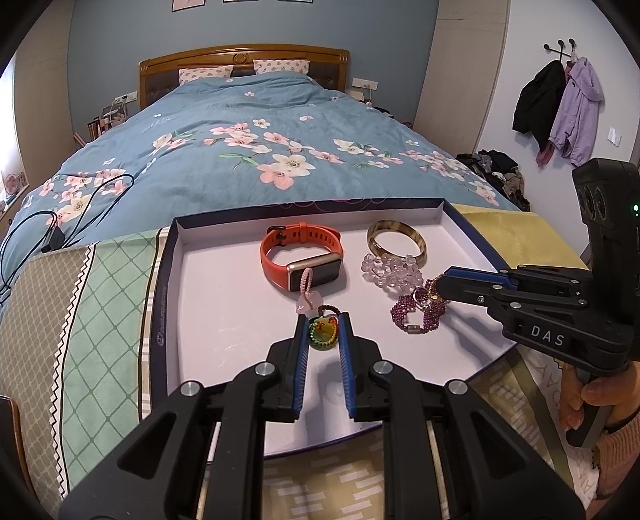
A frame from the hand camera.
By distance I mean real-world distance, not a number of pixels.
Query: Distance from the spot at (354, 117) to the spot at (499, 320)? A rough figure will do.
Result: 1.19 metres
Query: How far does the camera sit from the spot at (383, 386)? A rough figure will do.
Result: 0.07 metres
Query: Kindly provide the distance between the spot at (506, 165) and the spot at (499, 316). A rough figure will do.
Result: 1.72 metres
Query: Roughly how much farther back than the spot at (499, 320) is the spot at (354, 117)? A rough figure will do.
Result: 0.95 metres
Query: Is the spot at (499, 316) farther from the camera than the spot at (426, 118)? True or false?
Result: False
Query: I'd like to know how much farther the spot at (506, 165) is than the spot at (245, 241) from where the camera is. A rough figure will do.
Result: 1.01 metres
